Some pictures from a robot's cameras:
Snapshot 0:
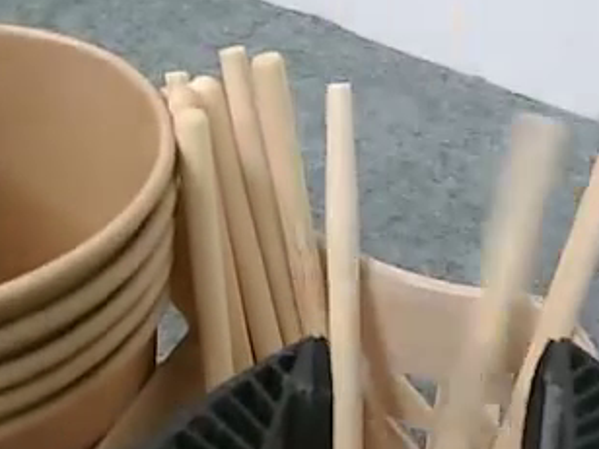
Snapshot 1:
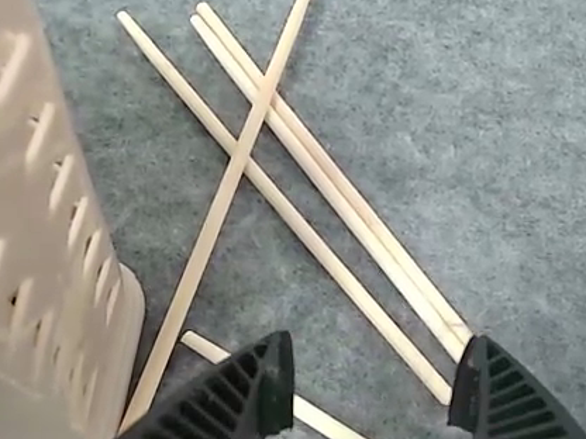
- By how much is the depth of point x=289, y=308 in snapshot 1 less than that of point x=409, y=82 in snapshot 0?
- 31.1 cm
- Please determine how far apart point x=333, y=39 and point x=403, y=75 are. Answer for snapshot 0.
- approximately 5.6 cm
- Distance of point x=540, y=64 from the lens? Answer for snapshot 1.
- approximately 28.5 cm
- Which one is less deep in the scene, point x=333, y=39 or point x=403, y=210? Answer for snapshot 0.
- point x=403, y=210
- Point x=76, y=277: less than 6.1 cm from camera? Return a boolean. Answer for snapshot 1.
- false
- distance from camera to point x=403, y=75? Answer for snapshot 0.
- approximately 53.5 cm
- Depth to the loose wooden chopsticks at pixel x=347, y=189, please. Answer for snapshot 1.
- approximately 24.1 cm
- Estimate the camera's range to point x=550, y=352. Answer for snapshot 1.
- approximately 21.7 cm
